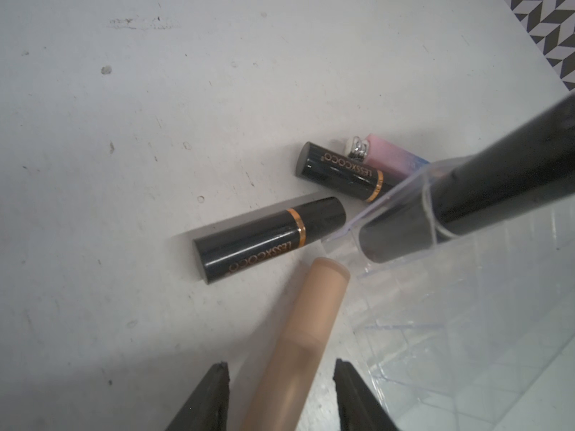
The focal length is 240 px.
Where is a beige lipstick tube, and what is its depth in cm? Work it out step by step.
Pixel: (281, 394)
Endpoints: (278, 341), (321, 358)
Size in the image = sqrt((321 - 278)^2 + (358 - 341)^2) = 46 px
Physical size: about 2.0 cm
Depth = focal length * physical size / size in the image = 240 * 2.0 / 46 = 10.4 cm
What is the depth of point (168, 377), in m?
0.100
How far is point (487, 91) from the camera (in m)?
0.290
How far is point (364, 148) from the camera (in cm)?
16.6
